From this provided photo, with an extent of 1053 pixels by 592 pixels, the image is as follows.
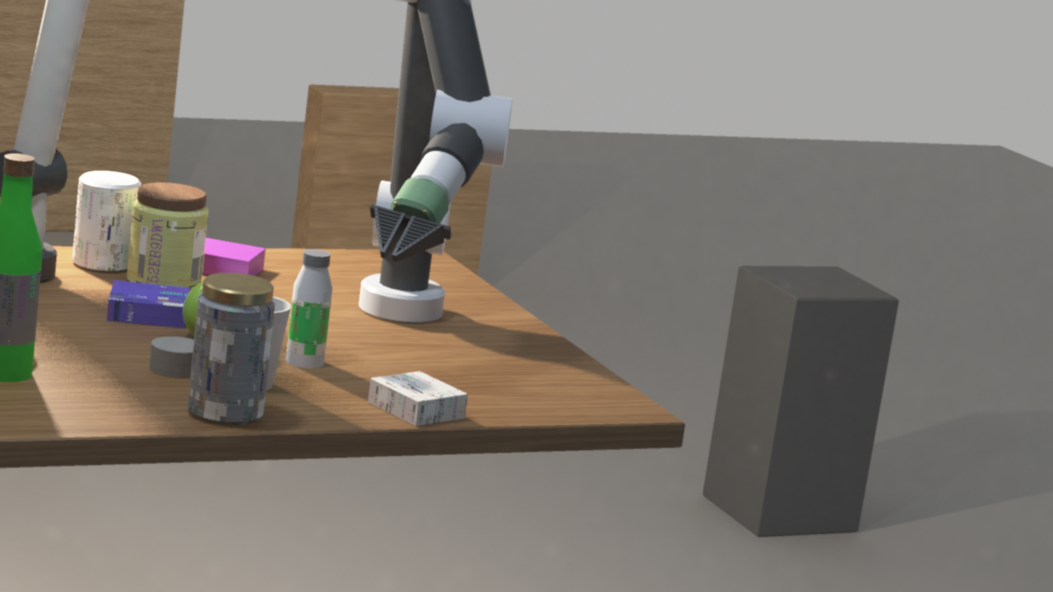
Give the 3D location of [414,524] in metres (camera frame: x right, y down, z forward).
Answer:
(-0.202, 0.410, 4.392)

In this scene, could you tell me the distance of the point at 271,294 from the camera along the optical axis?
96.96 inches

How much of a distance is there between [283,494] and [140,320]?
1719 millimetres

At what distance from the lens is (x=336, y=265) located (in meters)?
3.121

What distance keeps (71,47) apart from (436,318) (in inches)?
21.00

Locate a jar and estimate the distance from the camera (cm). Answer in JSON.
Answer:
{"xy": [231, 349], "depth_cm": 244.5}

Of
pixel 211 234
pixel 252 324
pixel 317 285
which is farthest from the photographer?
pixel 211 234

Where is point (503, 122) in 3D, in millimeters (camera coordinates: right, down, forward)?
(-26, -191, 2696)

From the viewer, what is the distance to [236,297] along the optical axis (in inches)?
95.81

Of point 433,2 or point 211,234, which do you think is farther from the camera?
point 211,234

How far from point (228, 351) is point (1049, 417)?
3464mm

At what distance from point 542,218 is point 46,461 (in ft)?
14.627

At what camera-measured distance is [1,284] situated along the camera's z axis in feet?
8.145

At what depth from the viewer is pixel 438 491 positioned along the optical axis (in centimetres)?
457.2

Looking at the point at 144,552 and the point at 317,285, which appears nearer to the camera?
the point at 317,285

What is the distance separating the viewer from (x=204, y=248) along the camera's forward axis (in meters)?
2.919

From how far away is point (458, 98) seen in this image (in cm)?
270.7

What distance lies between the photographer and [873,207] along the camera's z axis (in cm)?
748.9

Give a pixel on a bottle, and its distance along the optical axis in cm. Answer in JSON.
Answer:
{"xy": [18, 270], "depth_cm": 248.1}
